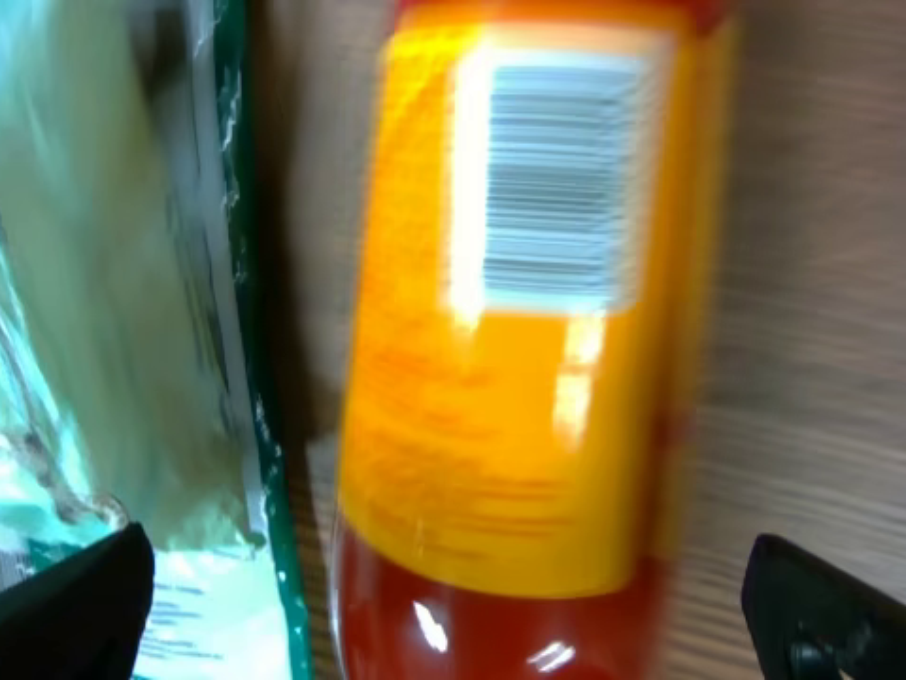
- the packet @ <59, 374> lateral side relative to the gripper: left
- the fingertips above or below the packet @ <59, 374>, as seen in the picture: below
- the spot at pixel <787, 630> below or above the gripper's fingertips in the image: below
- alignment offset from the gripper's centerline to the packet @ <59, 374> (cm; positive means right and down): -6.8, -2.1
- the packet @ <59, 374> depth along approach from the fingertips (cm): 2.2
